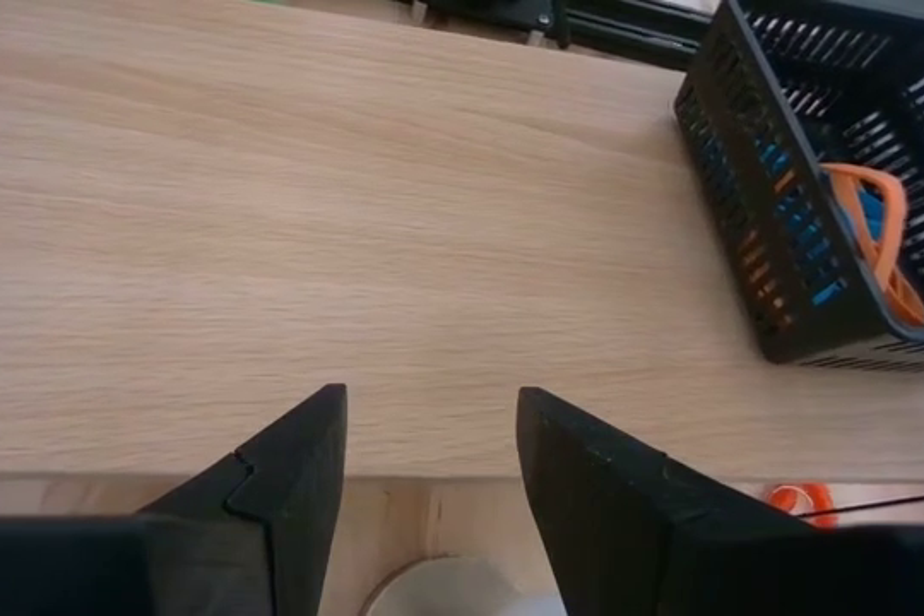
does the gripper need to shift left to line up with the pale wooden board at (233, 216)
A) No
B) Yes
B) Yes
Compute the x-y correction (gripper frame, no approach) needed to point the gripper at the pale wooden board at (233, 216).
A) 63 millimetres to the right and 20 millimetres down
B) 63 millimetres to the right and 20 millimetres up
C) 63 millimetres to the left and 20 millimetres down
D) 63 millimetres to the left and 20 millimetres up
D) 63 millimetres to the left and 20 millimetres up
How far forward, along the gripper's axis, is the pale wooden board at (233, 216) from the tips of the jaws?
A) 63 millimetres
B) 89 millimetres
B) 89 millimetres
